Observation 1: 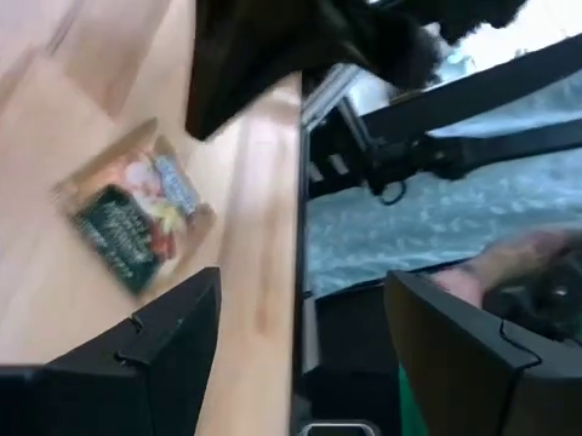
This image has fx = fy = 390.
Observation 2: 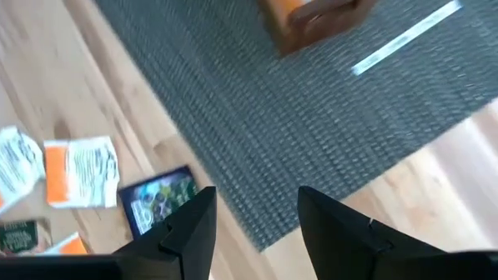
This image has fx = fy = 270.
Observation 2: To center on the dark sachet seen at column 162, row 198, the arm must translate left.
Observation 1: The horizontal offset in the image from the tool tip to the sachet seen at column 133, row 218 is 72mm to the left.
